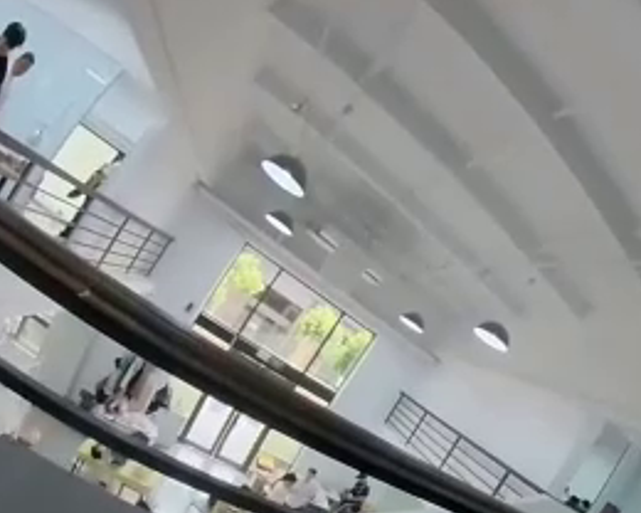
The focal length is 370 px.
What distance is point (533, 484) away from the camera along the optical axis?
11.289 ft

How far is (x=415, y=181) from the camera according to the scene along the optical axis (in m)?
5.24

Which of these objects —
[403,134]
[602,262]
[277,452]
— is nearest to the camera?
[602,262]

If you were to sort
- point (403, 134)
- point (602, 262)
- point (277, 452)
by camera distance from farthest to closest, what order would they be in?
point (277, 452), point (403, 134), point (602, 262)

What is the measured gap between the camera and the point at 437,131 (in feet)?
13.97

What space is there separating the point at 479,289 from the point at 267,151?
426.8cm

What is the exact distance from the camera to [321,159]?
635.2 centimetres

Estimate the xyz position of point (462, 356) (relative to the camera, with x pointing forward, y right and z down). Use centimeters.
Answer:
(661.0, 256.3, 178.0)

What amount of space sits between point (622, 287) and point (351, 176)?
4172 millimetres

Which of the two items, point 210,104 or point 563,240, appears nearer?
point 563,240

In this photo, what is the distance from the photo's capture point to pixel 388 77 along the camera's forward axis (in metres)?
4.16

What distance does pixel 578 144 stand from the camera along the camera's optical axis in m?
2.84

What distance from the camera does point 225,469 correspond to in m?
6.94

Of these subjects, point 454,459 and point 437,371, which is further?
point 437,371

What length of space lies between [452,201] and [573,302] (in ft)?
7.06

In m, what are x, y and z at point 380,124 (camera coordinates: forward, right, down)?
(4.729, 0.626, -1.568)

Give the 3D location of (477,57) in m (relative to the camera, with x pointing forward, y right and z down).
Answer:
(2.937, 1.069, -1.653)

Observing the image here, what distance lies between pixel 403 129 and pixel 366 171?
124.9cm

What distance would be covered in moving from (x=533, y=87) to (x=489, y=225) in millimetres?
2187

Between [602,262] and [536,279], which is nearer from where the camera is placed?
[602,262]

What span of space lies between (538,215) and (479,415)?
332.4 cm

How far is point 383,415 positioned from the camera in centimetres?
723.0

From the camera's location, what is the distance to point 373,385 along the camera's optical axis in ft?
24.26
